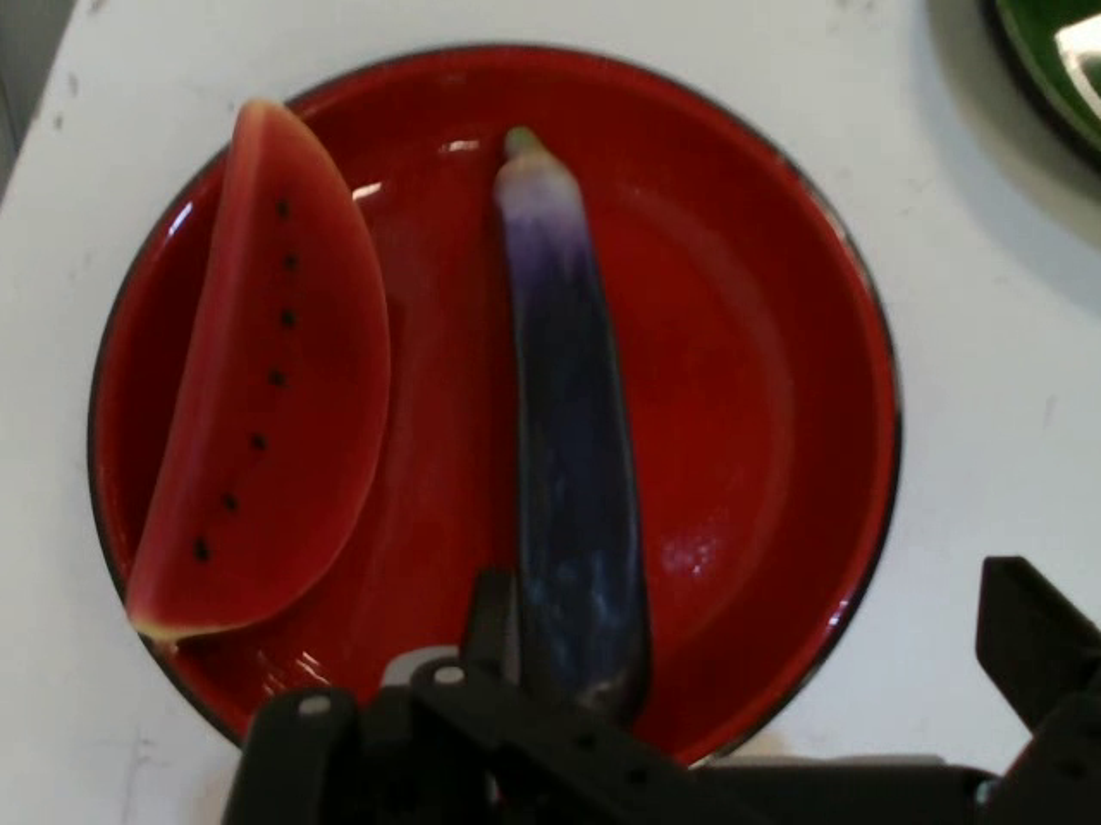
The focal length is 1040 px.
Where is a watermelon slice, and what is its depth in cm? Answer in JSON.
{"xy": [258, 378], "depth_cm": 28.6}
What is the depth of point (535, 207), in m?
0.33
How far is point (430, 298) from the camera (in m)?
0.36
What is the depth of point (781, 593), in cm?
31.3
